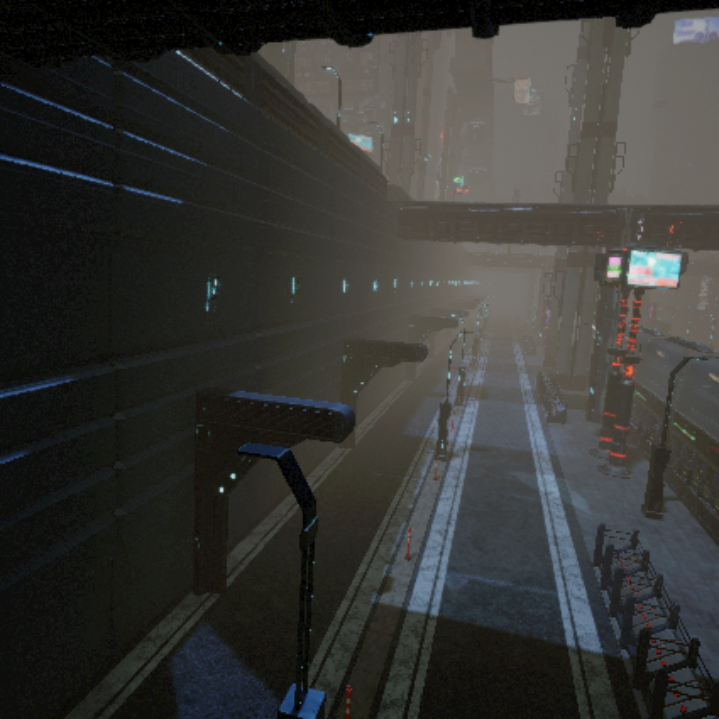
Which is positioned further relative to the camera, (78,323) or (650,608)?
(650,608)

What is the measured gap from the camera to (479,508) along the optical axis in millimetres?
19026

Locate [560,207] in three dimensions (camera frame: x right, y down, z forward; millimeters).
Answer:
(11271, -8588, 30866)

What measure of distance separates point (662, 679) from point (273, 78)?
16712 millimetres

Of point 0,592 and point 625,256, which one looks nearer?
point 0,592

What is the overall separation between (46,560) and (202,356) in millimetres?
5261

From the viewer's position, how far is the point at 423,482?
21069 mm

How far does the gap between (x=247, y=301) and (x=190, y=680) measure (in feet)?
29.3

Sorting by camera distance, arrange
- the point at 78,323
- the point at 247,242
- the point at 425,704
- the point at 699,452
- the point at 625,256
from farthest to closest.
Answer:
1. the point at 699,452
2. the point at 625,256
3. the point at 247,242
4. the point at 425,704
5. the point at 78,323

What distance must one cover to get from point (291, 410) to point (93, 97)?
22.2 feet

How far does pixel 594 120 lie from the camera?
38.4m

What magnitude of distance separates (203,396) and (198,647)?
205 inches

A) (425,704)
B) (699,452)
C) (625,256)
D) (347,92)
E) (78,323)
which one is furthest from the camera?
(347,92)

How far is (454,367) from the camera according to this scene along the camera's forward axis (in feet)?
160

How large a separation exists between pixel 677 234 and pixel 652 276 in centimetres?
956

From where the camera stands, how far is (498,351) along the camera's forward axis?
6245cm

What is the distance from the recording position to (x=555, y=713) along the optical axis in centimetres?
1024

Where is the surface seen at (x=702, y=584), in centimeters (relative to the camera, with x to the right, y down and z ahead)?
(922, 605, 1515)

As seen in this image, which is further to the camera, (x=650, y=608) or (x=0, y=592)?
(x=650, y=608)

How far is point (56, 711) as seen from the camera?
361 inches

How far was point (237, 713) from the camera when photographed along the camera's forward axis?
959 centimetres

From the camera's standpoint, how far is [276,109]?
15880 mm

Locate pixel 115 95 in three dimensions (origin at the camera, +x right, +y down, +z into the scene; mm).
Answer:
(-4142, -4482, 8925)
